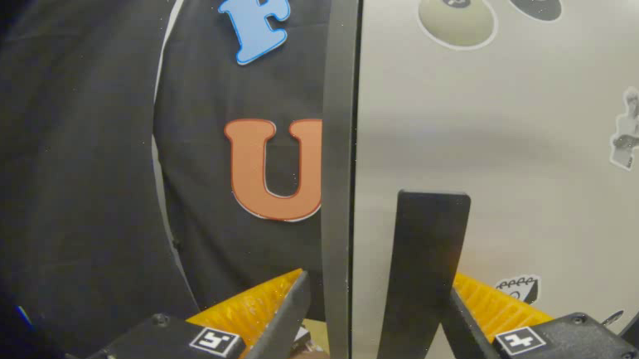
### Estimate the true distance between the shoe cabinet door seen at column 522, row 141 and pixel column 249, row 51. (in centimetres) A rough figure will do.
77 centimetres

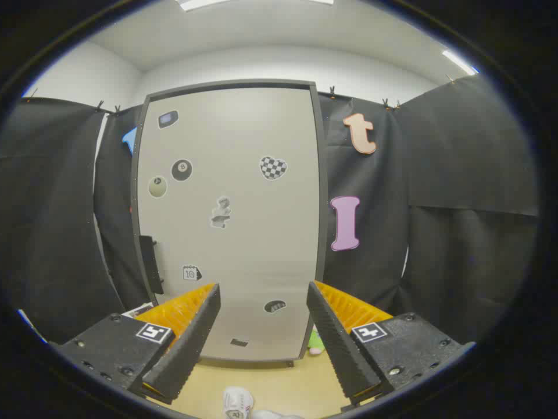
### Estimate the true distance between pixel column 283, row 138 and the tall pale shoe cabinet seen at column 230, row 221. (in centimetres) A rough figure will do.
20 centimetres

